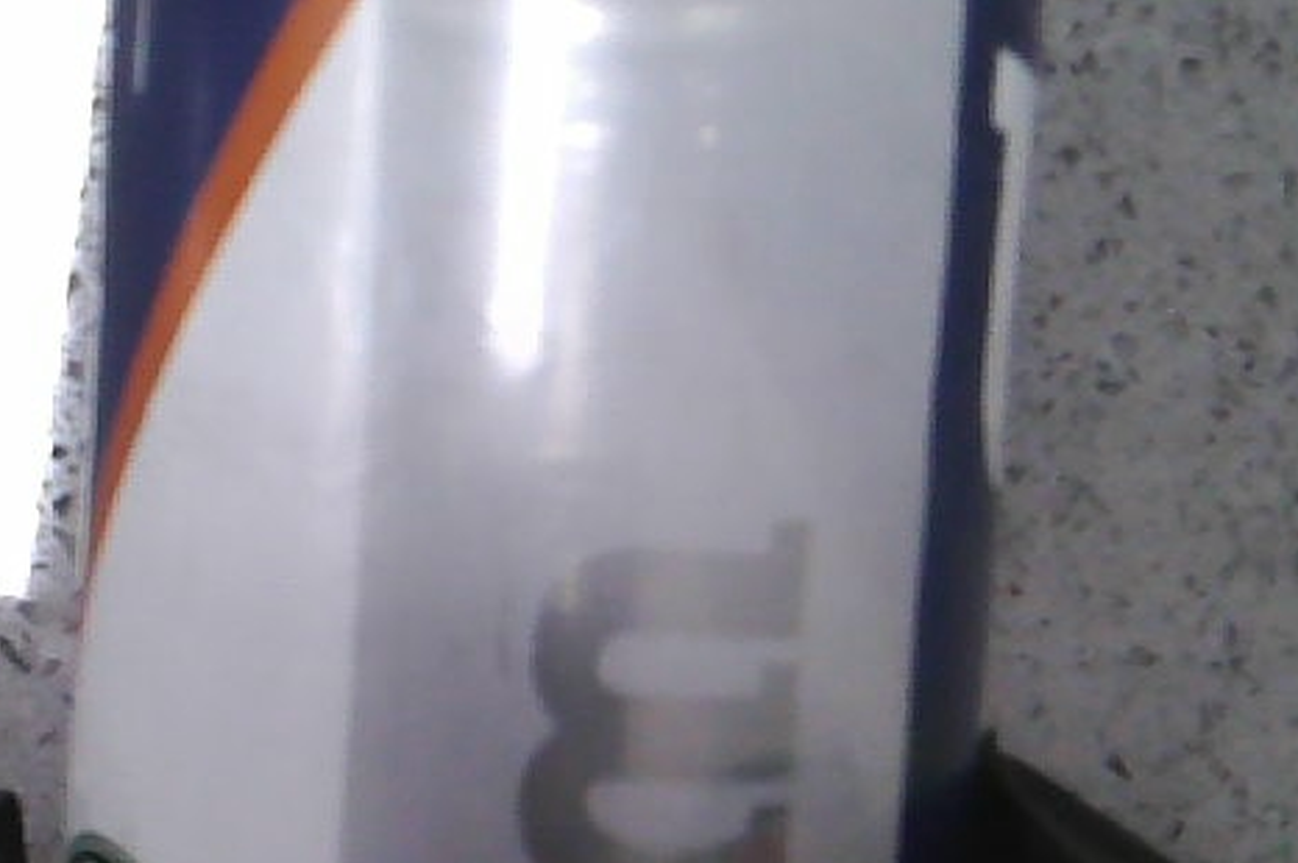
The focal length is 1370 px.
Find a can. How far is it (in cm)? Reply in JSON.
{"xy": [527, 700], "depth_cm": 7.8}
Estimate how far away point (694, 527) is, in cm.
7.9
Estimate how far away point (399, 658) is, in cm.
7.8
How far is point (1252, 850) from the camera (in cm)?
16.7
